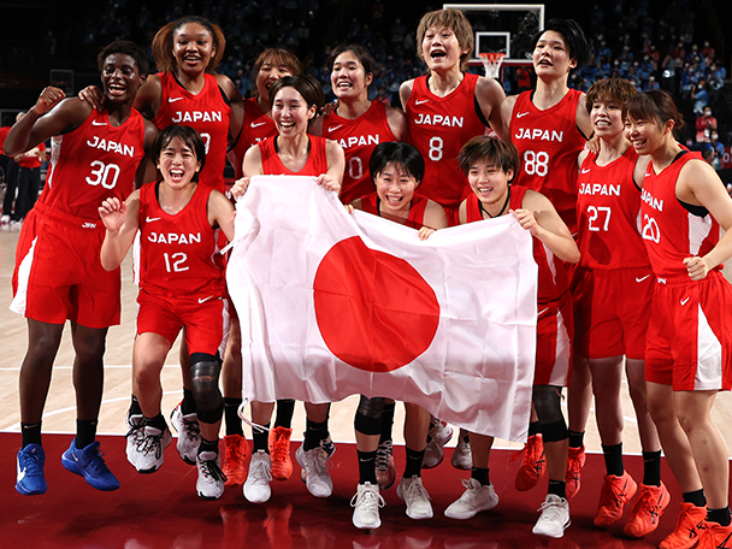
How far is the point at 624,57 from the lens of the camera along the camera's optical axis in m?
24.0

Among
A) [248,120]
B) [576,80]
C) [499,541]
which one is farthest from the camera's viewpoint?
[576,80]

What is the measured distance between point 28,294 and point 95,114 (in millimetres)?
827

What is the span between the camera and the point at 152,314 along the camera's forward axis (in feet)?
12.6

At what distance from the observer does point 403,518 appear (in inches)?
149

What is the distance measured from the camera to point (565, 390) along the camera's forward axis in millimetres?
6404

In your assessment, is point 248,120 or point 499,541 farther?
point 248,120

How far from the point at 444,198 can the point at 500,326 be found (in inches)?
36.6

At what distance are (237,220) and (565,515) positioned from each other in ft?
5.98

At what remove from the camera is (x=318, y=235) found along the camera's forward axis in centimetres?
377

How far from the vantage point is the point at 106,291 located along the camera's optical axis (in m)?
3.91

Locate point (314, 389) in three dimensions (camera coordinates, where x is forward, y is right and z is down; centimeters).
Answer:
(369, -21, 48)

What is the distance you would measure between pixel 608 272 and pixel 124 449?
2608mm

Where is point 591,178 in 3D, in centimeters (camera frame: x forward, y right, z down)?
(368, 94, -40)

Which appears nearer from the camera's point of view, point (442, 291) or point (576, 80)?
point (442, 291)

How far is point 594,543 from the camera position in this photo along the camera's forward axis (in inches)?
139

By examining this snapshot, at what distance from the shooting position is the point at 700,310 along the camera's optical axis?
3.29m

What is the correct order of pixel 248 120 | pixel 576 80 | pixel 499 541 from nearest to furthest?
pixel 499 541, pixel 248 120, pixel 576 80

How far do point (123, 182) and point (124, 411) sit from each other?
6.21 ft

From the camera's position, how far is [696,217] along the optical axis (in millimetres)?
3300

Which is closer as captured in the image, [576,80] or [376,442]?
[376,442]

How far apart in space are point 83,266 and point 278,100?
111 cm

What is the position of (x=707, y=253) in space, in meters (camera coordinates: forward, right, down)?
(3.34, 1.29, -0.08)
